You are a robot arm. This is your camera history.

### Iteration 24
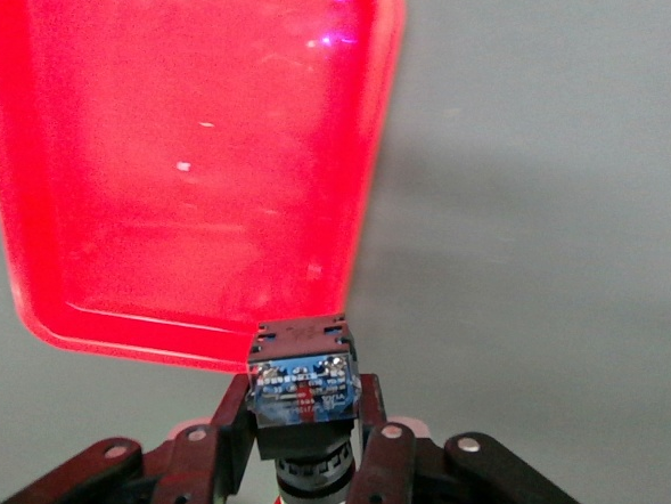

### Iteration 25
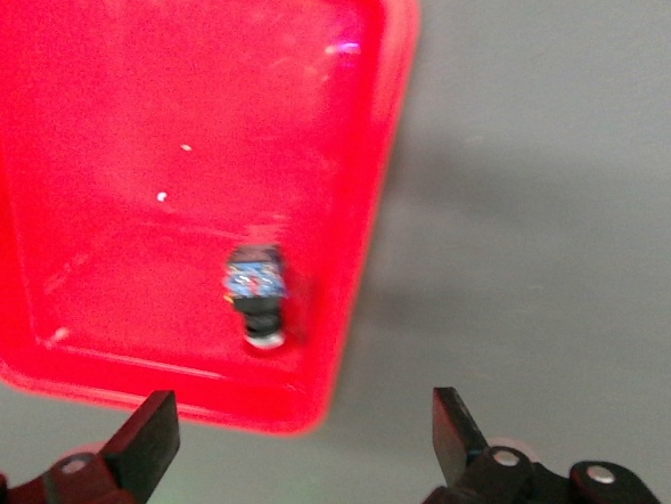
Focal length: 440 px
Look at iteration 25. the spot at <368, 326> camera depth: 33 cm
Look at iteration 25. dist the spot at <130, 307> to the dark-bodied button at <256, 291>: 12 cm
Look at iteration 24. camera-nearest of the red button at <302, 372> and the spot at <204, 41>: the red button at <302, 372>
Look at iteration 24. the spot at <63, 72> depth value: 31 cm
